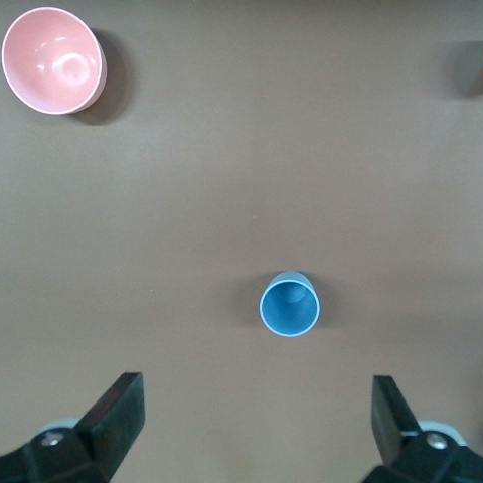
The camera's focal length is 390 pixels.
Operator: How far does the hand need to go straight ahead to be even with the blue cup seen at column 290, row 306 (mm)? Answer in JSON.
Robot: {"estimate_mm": 422}
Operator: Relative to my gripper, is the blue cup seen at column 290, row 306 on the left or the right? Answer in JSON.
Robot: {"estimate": "right"}
